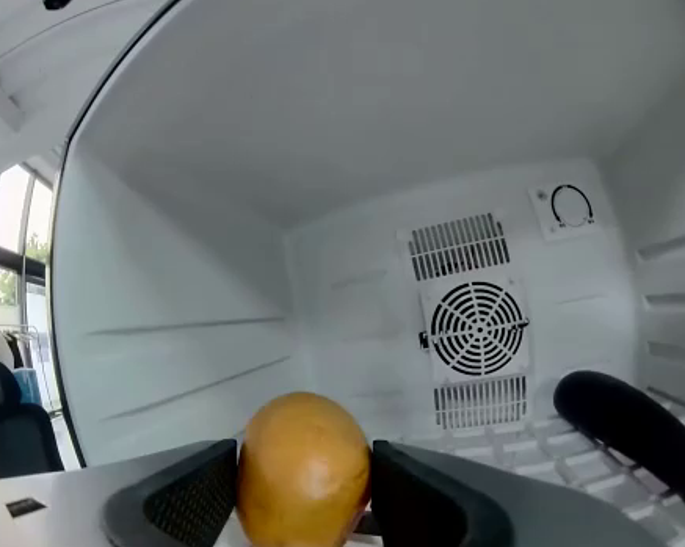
the yellow-orange mango z-depth (metres):
0.061
point (224, 315) depth (metres):
0.154
camera depth of point (428, 234) (metres):
0.221
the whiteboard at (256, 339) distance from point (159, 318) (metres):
not in view
